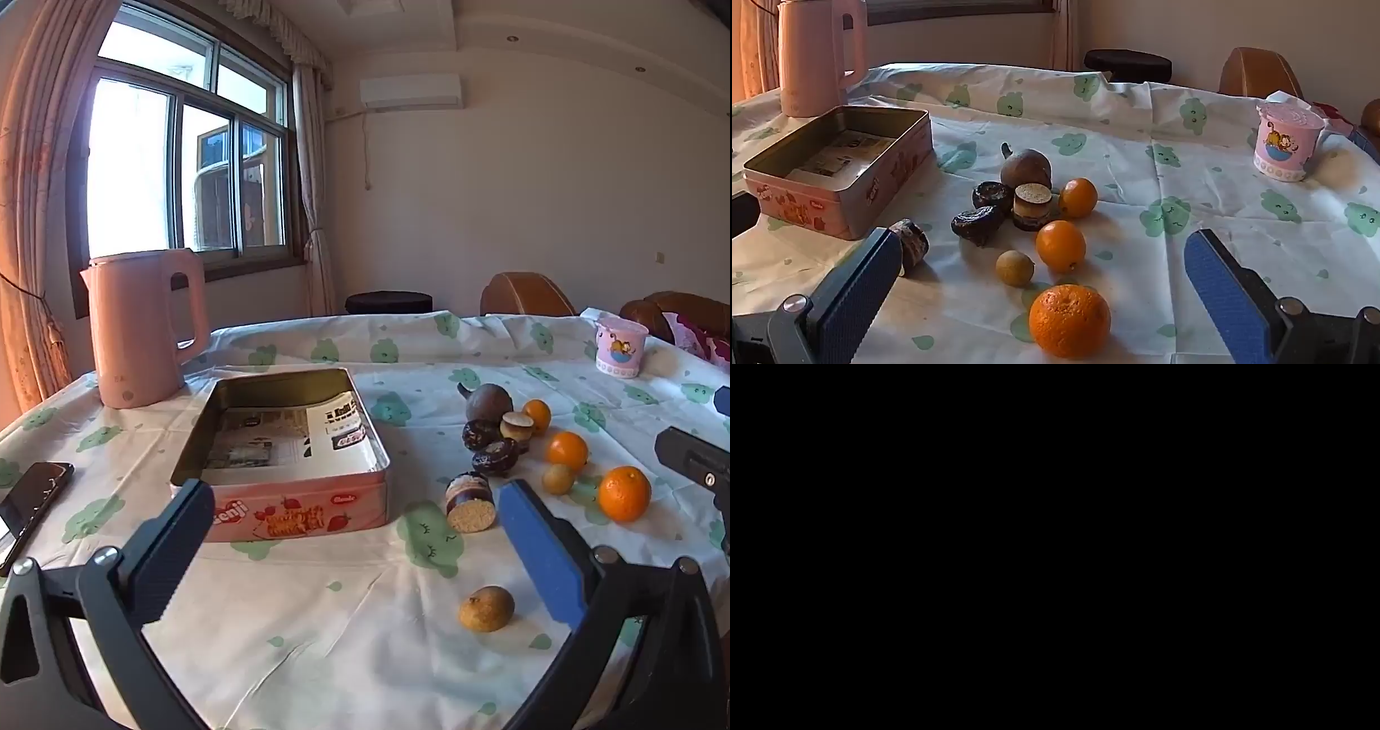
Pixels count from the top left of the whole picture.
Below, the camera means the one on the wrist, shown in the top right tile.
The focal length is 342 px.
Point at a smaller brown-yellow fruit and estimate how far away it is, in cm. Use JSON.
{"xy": [1013, 267], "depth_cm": 21.3}
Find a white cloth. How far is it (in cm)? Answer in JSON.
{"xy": [1149, 333], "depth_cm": 17.9}
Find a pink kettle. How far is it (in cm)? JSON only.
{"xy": [822, 55], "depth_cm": 48.6}
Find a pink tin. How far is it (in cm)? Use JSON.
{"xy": [844, 172], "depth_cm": 34.0}
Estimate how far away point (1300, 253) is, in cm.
23.5
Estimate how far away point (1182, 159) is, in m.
0.422
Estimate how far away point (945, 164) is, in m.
0.379
